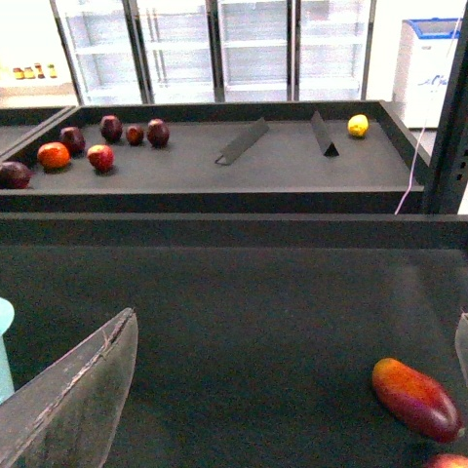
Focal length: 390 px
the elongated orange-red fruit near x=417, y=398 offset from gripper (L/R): 17.9 cm right
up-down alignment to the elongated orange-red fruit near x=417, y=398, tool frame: 33.6 cm down
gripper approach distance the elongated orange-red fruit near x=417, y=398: 23.6 cm
